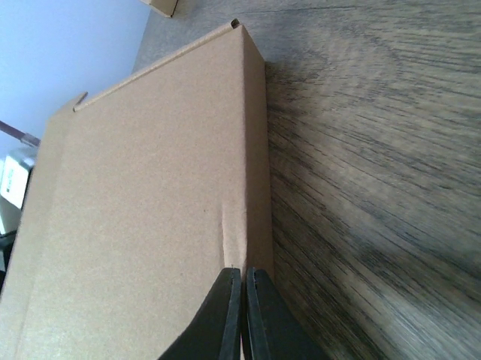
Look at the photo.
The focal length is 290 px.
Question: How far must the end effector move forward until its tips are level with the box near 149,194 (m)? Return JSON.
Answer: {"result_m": 0.057}

